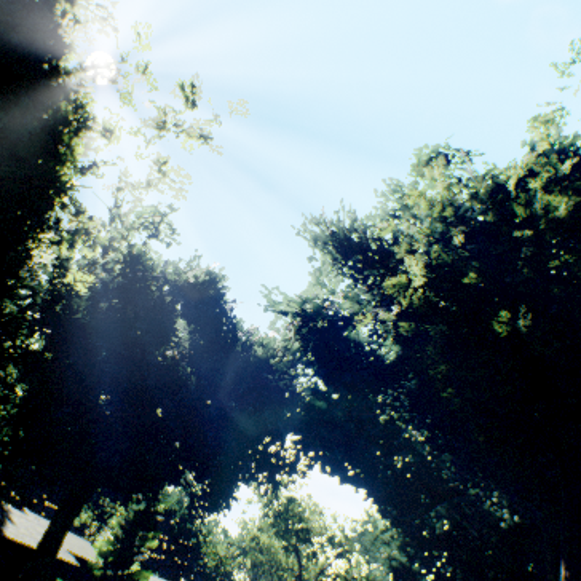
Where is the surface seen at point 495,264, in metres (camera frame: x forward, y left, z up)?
(26.40, -9.84, 1.18)

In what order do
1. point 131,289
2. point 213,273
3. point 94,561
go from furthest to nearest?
point 94,561, point 213,273, point 131,289

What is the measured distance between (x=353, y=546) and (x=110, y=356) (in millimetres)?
39678

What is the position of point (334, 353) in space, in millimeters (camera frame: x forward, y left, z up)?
(32242, -2623, -4019)

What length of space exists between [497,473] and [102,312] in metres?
24.7

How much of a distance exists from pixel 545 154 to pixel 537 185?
7.86 m

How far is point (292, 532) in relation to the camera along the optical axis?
62286 millimetres

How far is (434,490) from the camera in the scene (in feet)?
88.7

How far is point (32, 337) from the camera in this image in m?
33.7

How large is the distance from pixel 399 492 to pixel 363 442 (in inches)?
148

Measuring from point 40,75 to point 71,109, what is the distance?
2.19 meters

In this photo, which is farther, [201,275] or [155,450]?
[155,450]

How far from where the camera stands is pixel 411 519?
26.8 meters

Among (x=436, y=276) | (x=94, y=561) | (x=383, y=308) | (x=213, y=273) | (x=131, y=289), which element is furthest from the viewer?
(x=94, y=561)

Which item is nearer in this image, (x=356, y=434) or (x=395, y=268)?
(x=356, y=434)

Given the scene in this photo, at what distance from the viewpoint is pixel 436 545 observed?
120 feet

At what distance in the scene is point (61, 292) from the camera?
36.5m

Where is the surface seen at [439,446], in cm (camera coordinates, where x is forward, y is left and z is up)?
(2415, -676, -724)

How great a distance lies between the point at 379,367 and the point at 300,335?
5.20 m

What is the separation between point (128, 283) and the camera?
3304 centimetres

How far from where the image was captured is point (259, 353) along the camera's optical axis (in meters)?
35.8

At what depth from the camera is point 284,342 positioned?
32736 millimetres
